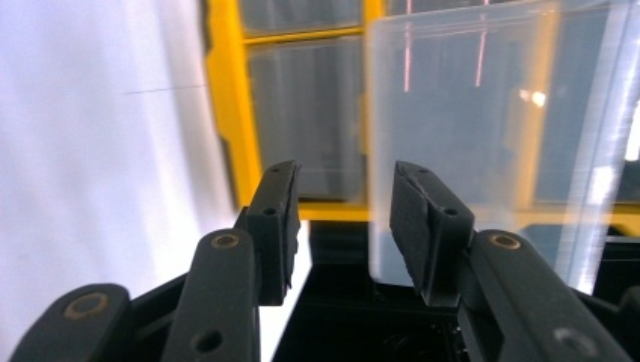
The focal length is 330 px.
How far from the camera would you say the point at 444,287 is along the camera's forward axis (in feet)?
0.259

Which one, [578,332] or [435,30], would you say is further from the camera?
[435,30]

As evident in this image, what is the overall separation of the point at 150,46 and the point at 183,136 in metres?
0.053

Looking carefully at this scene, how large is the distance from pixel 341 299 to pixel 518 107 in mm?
1158

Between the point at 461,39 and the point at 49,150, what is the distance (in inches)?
8.32

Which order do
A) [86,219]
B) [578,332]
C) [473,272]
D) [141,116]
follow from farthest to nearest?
[141,116] → [86,219] → [473,272] → [578,332]

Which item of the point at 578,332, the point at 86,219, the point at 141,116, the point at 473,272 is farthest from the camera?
the point at 141,116

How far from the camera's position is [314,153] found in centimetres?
24.2

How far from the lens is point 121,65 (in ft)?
0.510

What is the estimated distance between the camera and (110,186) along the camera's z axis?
15.0 cm

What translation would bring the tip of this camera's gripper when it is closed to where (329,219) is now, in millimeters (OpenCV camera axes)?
(-1, 22, 133)

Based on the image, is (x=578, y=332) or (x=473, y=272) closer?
(x=578, y=332)

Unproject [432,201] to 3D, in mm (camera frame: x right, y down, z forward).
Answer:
(28, 5, 81)

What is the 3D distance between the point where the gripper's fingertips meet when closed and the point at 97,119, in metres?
0.116

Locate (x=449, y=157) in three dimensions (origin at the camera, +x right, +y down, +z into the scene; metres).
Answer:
(0.086, -0.015, 0.217)

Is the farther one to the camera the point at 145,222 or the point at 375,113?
the point at 375,113

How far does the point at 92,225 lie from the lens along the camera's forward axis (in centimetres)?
14.1

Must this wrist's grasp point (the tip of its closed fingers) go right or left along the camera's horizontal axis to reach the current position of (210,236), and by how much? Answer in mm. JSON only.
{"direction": "left", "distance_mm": 33}

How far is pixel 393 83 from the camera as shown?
0.208 metres

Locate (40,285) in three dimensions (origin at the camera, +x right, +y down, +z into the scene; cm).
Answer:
(-10.3, 3.9, 12.0)

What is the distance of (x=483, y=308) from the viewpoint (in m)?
0.067

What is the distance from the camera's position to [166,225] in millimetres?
187

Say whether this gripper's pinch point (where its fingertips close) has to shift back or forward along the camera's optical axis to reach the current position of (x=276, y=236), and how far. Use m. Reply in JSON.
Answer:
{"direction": "back", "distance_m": 0.036}

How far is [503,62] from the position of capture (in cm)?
19.3

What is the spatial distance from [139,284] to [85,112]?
0.087 m

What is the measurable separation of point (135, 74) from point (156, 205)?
0.069 meters

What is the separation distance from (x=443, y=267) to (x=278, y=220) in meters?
0.040
